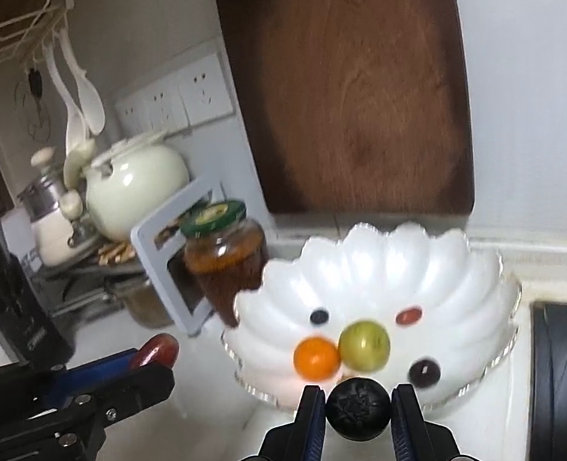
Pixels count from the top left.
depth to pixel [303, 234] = 54 cm
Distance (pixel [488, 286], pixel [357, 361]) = 15 cm
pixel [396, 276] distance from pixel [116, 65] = 57 cm
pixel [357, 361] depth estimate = 31 cm
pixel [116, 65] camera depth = 55 cm
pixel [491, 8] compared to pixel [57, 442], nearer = pixel [57, 442]
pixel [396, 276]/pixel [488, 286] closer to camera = pixel [488, 286]
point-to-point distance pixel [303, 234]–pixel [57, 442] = 47 cm
